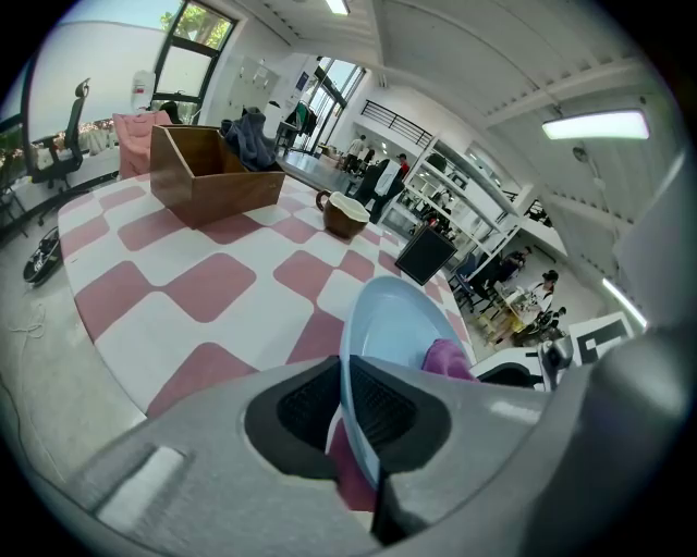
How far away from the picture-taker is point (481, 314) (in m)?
2.47

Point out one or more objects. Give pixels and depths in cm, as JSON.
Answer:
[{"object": "cloth", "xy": [449, 360], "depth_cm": 14.3}, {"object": "plate", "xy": [392, 322], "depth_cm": 17.4}]

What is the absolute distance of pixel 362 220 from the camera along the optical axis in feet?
1.07

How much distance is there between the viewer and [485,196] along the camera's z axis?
205.3cm

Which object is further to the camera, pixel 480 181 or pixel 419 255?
pixel 480 181

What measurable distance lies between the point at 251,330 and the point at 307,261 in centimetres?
13.0

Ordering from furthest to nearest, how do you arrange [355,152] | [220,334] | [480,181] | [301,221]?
[355,152], [480,181], [301,221], [220,334]

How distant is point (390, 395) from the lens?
0.07 m

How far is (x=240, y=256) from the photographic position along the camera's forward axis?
0.18m

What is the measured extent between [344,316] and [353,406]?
11.2 centimetres

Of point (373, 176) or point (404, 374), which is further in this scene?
point (373, 176)

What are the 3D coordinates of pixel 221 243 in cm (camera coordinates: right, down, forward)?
(-15.6, -4.3, 18.1)

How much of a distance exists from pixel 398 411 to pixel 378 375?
0.02 metres

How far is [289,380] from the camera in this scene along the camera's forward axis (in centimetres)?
7.3

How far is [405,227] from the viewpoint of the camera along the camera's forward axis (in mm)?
3335

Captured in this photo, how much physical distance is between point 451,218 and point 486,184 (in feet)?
2.86

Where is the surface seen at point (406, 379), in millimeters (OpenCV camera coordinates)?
(33, 54, 75)

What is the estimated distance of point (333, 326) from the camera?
0.18 m
